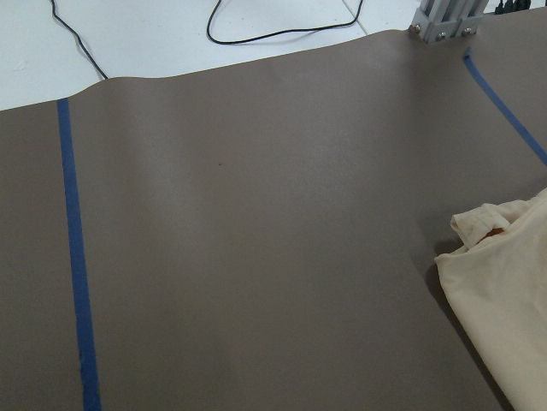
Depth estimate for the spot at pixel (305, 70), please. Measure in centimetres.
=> 40.1cm.
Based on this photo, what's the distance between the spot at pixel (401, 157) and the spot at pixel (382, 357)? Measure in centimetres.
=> 17.2cm.
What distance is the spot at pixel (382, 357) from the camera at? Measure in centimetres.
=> 26.1cm.
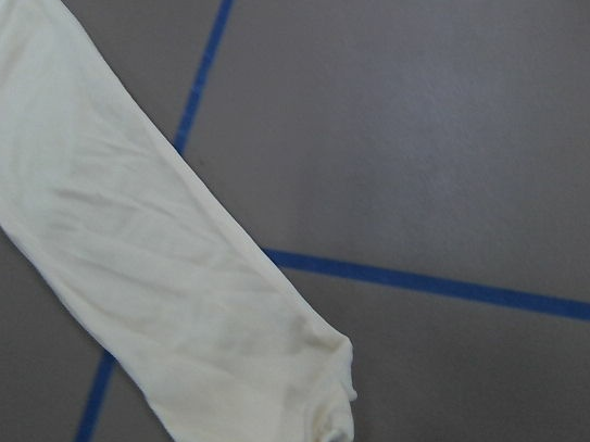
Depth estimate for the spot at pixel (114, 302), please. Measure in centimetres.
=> 31.0cm.
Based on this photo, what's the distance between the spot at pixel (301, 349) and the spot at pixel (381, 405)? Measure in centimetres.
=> 5.2cm.
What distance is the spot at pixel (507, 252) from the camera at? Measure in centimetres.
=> 29.5cm.
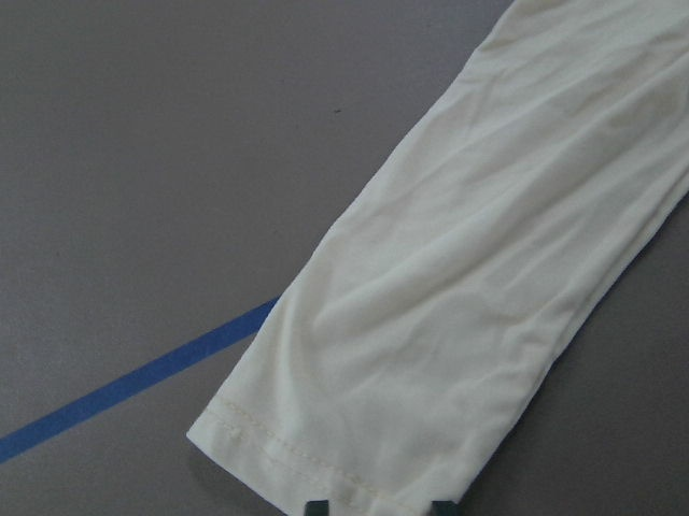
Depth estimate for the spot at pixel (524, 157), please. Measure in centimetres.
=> 21.4cm.
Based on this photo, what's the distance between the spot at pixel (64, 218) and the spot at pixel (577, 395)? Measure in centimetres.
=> 24.2cm.
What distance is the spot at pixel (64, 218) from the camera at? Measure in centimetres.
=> 24.8cm.
